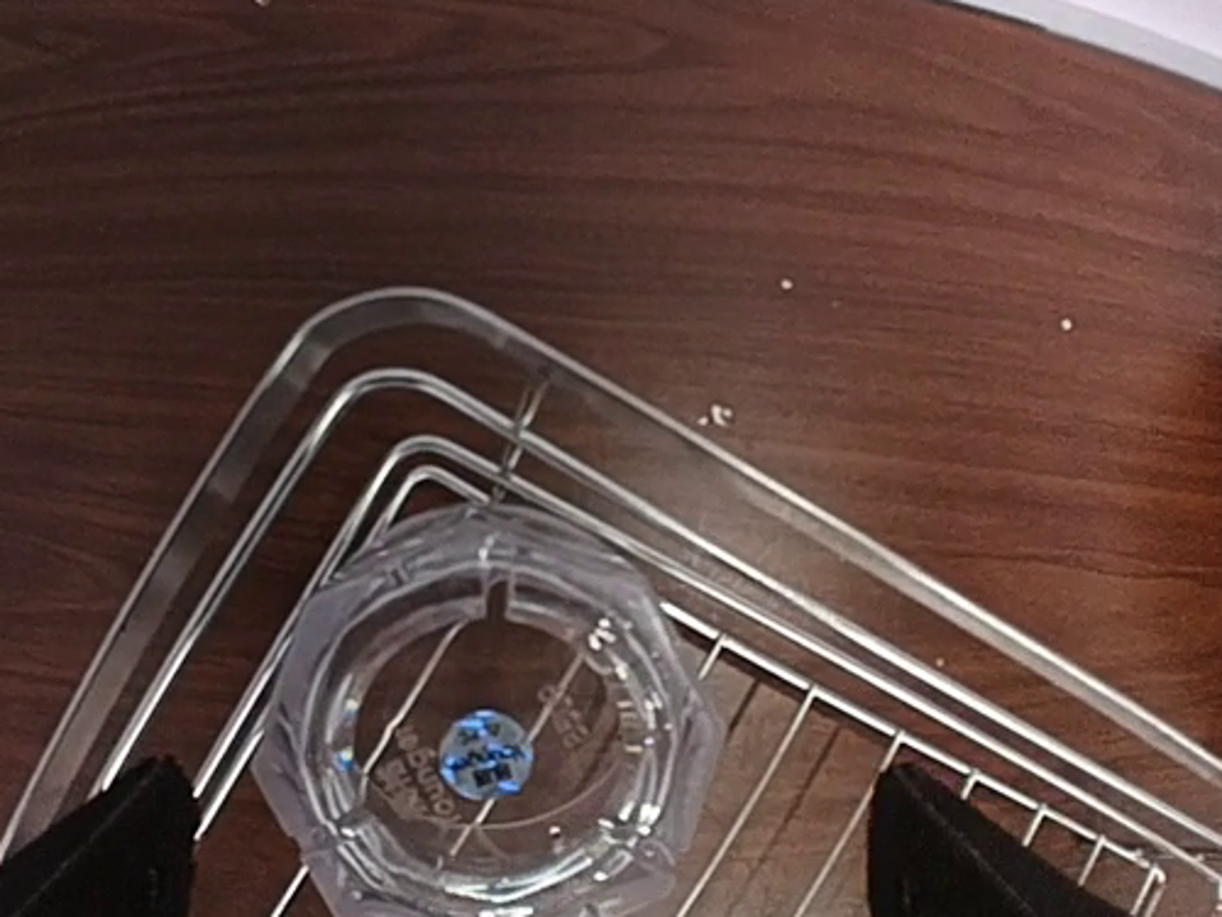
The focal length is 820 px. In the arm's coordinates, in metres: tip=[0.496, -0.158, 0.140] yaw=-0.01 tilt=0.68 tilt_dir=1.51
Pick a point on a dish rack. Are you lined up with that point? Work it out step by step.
Dish rack: pixel (846, 663)
Spot straight below the gripper: (527, 795)
Gap right in the image ≈ 0.099 m
Gap up in the image ≈ 0.009 m
Image right, in the arm's axes = (cos(yaw), sin(yaw)) = (cos(-0.01), sin(-0.01)) = (1.000, -0.010)
Image up, in the arm's axes = (-sin(yaw), cos(yaw)) = (0.010, 1.000)
Move = gap right × image right + gap up × image up = 0.099 × (1.000, -0.010) + 0.009 × (0.010, 1.000) = (0.099, 0.008) m
New position = tip + move = (0.496, -0.158) + (0.099, 0.008) = (0.595, -0.150) m
Length of the move = √(0.099² + 0.008²) = 0.099 m
Lined up (within 0.02 m)? 0.099 ≥ 0.02, so no
